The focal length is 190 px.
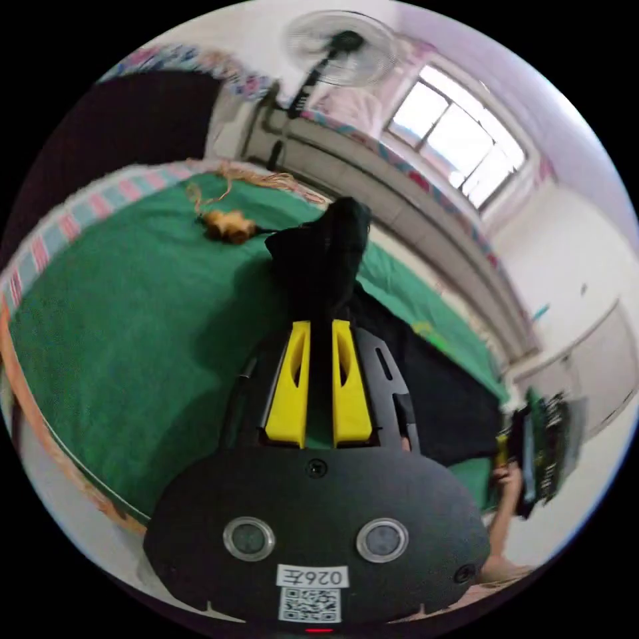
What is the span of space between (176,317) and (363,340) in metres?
0.237

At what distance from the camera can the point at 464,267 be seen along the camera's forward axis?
3.779 ft

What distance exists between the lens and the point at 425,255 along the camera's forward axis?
1.199 m

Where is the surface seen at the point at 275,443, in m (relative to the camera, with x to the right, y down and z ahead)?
(-0.017, 0.044, 0.061)

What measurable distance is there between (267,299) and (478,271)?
1594 millimetres

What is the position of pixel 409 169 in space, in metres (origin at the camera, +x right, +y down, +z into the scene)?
(0.510, -0.915, 0.805)

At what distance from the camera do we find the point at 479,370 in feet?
1.800

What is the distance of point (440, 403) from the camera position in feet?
1.133

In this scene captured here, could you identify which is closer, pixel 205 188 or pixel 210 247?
pixel 210 247

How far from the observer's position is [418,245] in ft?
3.806

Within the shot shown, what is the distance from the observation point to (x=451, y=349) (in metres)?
0.496

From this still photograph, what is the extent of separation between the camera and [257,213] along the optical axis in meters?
0.411

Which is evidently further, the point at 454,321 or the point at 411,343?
the point at 454,321

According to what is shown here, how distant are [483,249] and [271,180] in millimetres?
1422

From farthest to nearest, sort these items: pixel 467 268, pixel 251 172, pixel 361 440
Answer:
pixel 467 268, pixel 251 172, pixel 361 440

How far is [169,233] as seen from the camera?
25.7 centimetres

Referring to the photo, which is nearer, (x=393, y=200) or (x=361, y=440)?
(x=361, y=440)

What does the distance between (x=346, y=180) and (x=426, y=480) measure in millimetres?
1335

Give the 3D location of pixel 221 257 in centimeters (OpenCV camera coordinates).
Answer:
(-17.6, -11.8, 28.9)

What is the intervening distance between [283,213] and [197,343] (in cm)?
39.1

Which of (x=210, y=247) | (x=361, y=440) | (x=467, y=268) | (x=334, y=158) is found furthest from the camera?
(x=467, y=268)

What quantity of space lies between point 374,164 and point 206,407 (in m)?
1.314
